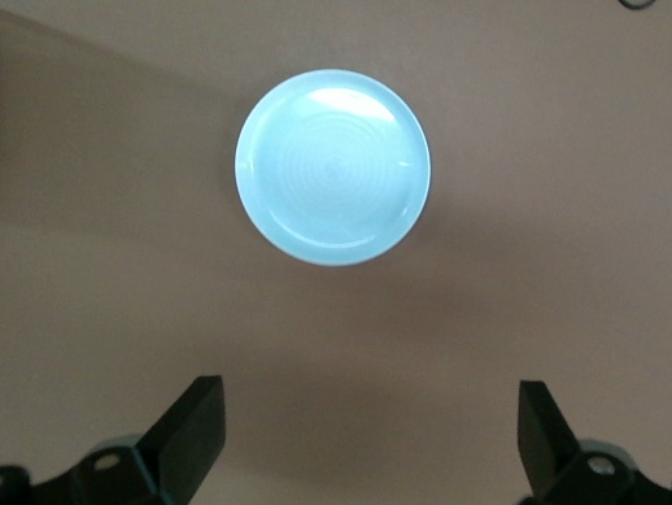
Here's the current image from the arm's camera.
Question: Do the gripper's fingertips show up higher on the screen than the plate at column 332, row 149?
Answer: No.

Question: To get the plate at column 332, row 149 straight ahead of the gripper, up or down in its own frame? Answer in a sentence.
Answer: The gripper should go up.

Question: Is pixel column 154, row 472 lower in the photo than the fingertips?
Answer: Yes.

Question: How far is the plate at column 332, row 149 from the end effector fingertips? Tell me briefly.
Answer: Close to 35.1 centimetres.

